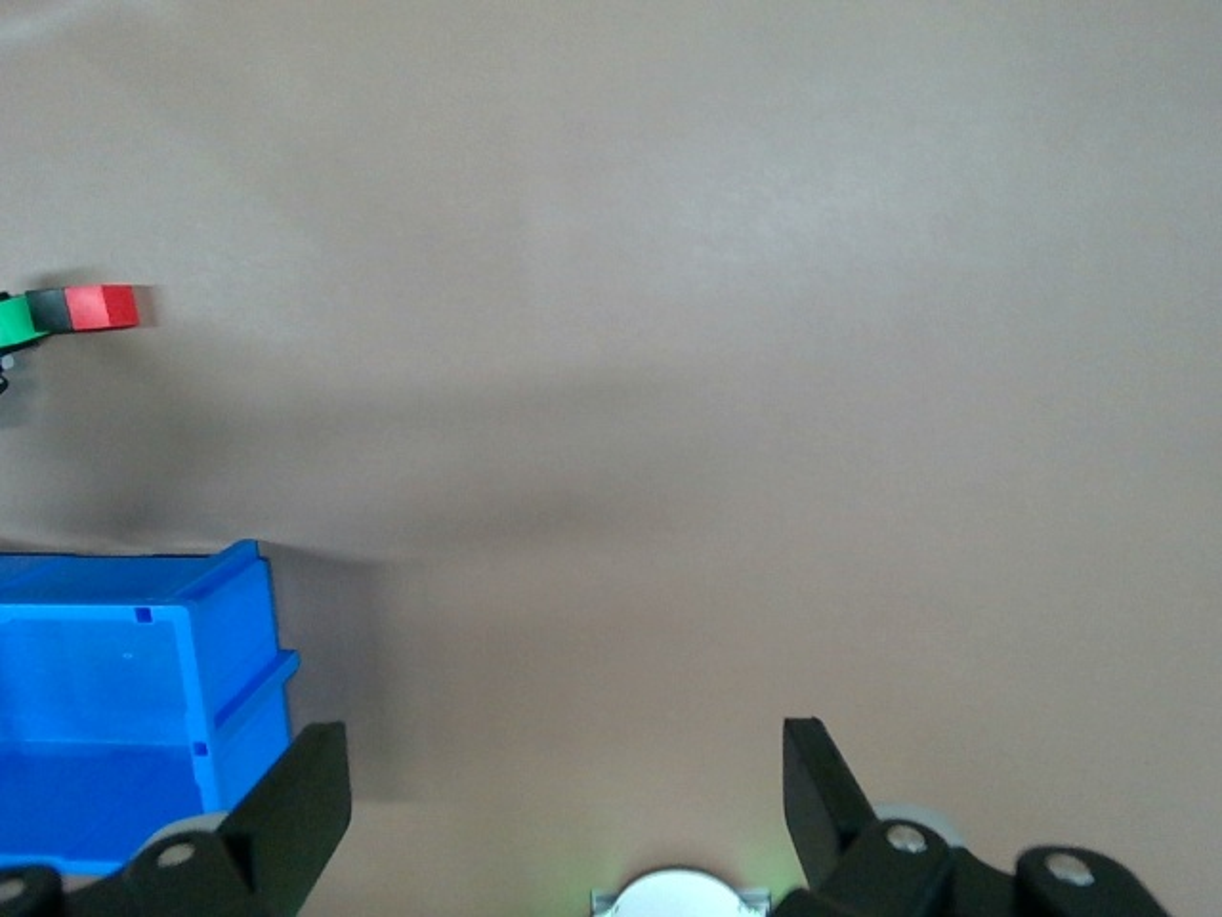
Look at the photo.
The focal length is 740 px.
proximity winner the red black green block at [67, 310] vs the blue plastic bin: The red black green block
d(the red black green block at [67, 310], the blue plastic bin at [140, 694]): 39.0 centimetres
